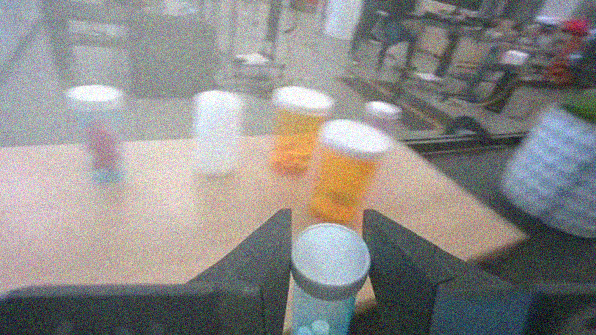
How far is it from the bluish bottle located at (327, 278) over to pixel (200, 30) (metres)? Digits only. 2.49
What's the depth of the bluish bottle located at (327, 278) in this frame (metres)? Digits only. 0.09
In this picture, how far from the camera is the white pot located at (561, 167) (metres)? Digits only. 0.35
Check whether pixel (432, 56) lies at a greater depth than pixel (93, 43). yes
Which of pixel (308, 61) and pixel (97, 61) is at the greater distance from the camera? pixel (308, 61)
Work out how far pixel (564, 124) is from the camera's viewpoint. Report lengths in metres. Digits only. 0.34
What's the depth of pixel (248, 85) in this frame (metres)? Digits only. 2.95
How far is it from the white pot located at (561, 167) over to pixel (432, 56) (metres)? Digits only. 4.70
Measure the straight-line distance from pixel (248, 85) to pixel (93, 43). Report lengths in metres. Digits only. 1.29
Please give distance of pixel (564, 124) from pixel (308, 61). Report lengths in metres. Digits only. 3.99
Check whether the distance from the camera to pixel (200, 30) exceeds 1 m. yes
